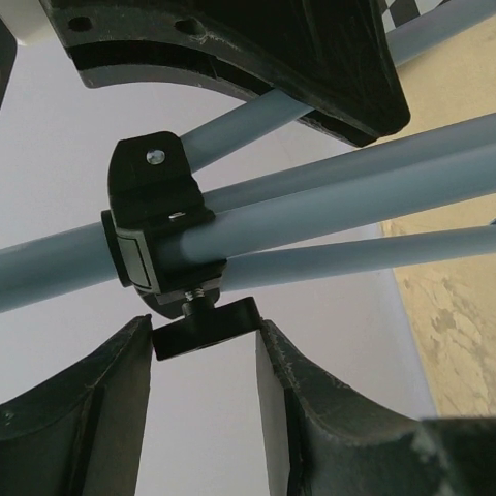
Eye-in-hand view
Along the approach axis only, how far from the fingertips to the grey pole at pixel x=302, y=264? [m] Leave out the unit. 0.016
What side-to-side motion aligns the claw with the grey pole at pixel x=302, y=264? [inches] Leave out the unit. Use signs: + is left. -1.3
